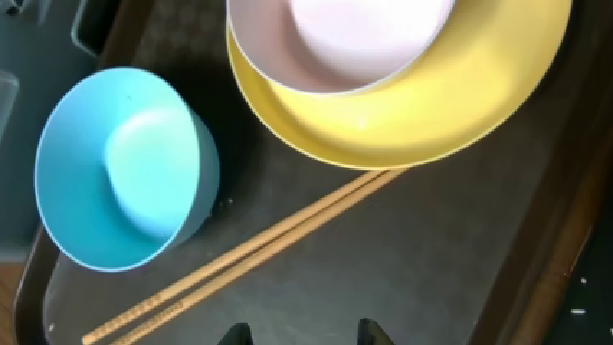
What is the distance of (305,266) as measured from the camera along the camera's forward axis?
0.274 m

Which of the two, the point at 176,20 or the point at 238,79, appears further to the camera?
the point at 176,20

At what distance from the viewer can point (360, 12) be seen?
27.8cm

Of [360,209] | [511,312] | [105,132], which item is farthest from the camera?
[105,132]

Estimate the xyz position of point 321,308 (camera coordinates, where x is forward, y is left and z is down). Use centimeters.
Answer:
(26.8, -0.9, 7.9)

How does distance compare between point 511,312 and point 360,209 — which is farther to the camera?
point 360,209

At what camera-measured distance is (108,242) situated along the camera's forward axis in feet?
0.949

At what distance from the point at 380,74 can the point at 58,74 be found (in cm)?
21.1

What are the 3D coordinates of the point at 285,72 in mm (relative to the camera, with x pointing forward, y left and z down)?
(263, 12, -55)

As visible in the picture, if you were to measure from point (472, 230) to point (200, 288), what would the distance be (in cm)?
16.6

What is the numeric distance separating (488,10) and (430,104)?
0.057 m

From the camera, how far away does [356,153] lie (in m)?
0.267

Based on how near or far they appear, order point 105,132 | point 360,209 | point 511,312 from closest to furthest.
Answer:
point 511,312 < point 360,209 < point 105,132

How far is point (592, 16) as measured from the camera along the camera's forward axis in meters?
0.242

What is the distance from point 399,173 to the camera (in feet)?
0.864

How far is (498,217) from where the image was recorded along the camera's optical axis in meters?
0.245

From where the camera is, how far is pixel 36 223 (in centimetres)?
32.9

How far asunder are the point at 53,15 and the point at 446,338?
0.996 feet

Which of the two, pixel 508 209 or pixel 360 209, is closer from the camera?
pixel 508 209

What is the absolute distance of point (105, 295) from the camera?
31.4cm

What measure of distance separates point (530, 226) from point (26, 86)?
0.307m

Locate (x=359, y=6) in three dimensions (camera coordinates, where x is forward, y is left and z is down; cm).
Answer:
(27.8, -3.1, -9.7)
